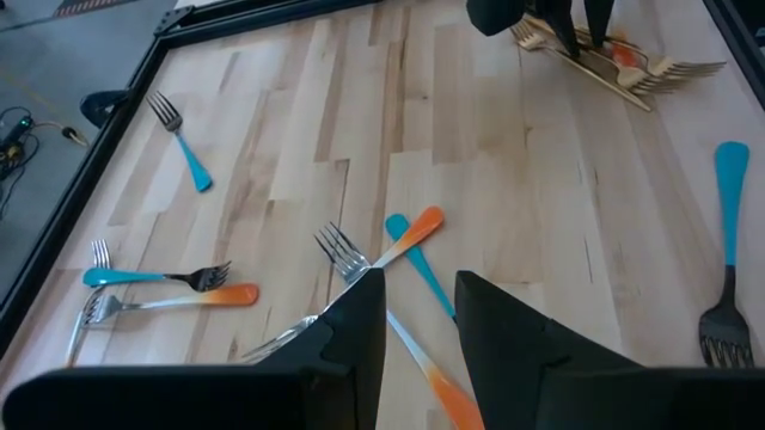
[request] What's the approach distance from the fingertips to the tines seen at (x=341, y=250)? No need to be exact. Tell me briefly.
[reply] 229 mm from the fingertips.
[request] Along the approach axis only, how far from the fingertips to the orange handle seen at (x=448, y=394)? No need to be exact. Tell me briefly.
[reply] 117 mm.
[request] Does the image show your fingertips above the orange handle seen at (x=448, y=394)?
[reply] Yes.
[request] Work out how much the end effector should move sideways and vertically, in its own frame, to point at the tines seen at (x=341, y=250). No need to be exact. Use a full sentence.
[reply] Move the gripper 52 mm to the left and 94 mm down.
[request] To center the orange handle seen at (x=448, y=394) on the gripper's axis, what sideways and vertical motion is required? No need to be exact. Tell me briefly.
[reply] You'd move 34 mm to the right and 154 mm down.
